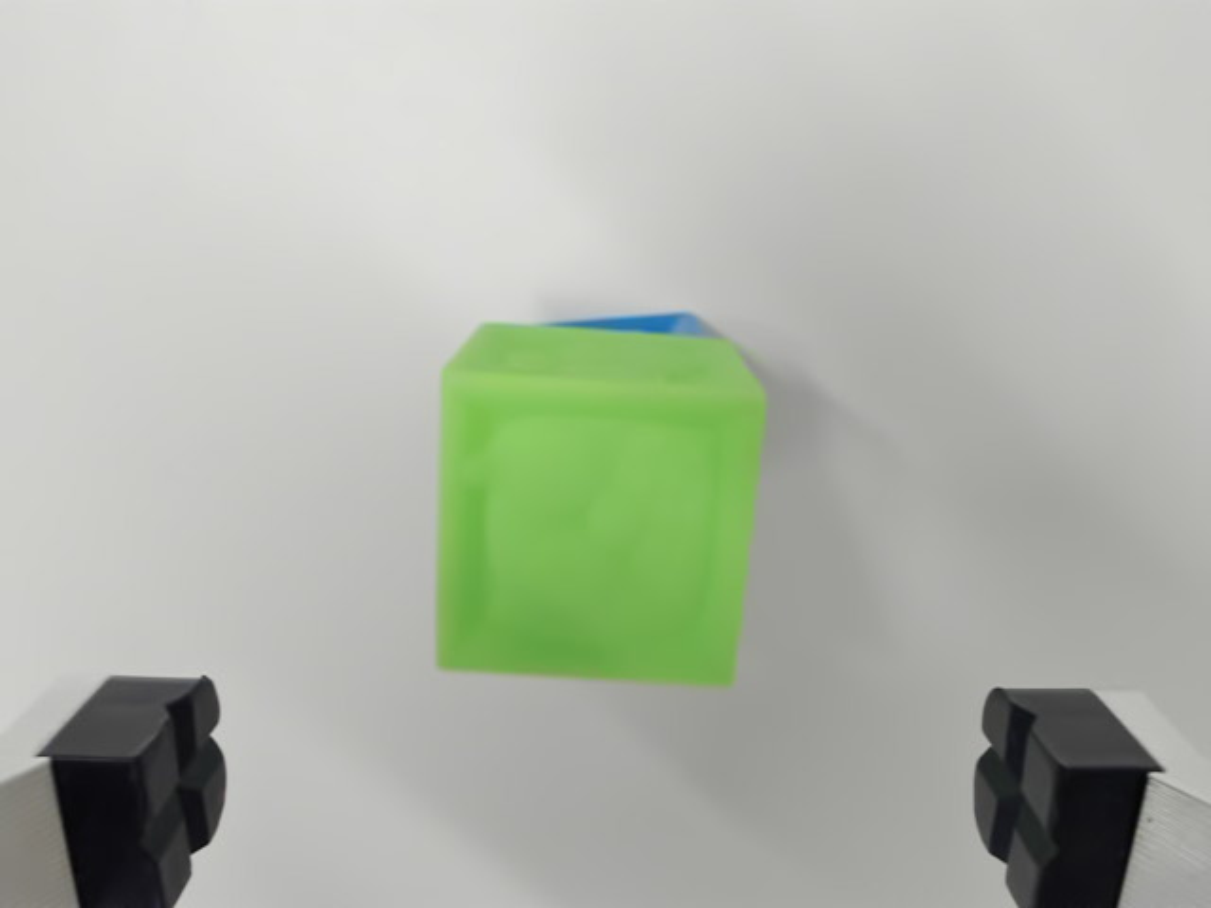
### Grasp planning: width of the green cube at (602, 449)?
around 53mm

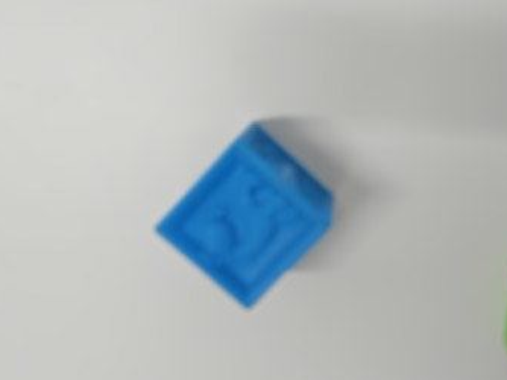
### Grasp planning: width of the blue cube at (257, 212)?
around 67mm

